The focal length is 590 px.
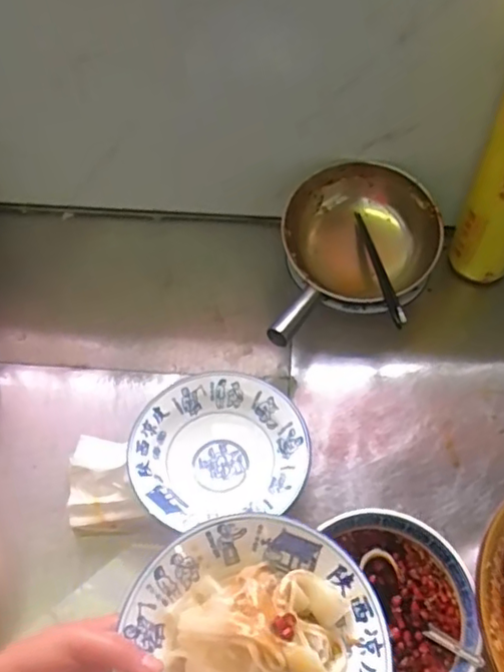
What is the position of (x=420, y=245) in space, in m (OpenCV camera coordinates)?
(0.228, -0.122, 0.800)

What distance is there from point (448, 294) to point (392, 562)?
1.377 feet

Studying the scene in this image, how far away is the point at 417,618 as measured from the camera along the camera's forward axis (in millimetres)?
569

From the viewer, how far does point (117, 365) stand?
0.804 meters

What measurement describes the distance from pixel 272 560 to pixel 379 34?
1.883 feet

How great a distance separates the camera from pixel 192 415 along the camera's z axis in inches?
28.08

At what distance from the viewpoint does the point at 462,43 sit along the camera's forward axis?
684 mm

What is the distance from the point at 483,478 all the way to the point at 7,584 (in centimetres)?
55.9

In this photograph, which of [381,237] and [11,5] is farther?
[381,237]

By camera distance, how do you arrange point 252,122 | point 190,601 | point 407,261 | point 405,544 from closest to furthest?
1. point 190,601
2. point 405,544
3. point 407,261
4. point 252,122

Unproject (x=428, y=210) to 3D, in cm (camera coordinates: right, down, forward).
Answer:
(24.1, -17.1, 80.6)

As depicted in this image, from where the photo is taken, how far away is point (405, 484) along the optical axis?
703 mm

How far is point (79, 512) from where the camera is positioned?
0.654m

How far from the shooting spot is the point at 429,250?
0.798m

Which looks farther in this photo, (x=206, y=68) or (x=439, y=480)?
(x=206, y=68)

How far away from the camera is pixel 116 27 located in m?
0.716

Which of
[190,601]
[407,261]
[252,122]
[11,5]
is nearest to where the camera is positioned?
[190,601]

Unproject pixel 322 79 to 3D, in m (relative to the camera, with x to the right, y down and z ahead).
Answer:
(0.093, -0.338, 0.778)

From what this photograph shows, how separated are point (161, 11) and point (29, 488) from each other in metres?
0.586

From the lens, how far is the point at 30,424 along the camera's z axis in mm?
758

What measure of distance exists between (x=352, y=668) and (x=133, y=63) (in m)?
0.732

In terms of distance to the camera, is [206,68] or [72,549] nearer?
[72,549]
